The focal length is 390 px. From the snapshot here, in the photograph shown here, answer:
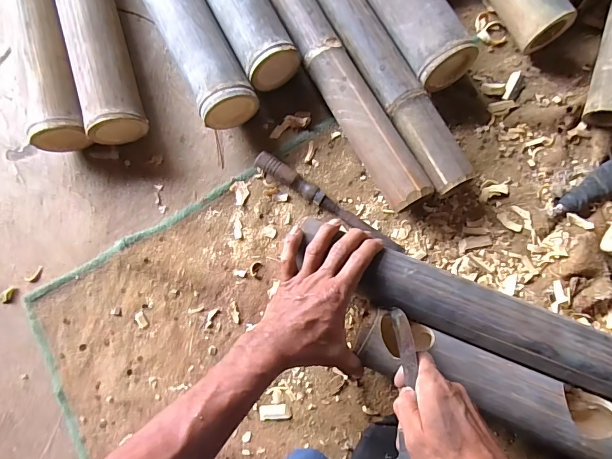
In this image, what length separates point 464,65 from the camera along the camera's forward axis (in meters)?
0.509

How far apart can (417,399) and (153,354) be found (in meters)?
0.368

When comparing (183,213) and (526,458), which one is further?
(183,213)

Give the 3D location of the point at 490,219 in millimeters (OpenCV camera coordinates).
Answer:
(254, -14, 512)

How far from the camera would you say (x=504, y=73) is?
1.770ft

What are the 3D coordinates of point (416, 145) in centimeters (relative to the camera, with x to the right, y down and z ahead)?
(14.5, -11.0, 49.6)

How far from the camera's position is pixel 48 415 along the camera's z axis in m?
0.550

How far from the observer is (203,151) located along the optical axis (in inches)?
23.07

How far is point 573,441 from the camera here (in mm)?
392

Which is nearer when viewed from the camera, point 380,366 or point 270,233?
point 380,366

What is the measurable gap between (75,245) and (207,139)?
0.804 feet

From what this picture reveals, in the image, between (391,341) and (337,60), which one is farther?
(337,60)

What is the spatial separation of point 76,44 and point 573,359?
0.741 meters

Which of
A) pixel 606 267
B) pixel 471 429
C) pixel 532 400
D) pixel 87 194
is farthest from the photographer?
pixel 87 194

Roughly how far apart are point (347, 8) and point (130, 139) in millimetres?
357

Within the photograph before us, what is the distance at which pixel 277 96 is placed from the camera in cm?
57.8

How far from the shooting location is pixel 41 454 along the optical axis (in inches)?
21.44

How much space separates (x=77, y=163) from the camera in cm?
60.7

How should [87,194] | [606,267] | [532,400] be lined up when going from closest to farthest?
[532,400] → [606,267] → [87,194]

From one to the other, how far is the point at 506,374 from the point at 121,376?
1.615ft

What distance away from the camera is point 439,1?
1.584 feet

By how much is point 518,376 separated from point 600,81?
1.292ft

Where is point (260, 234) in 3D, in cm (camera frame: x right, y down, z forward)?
(-6.2, 0.7, 55.1)
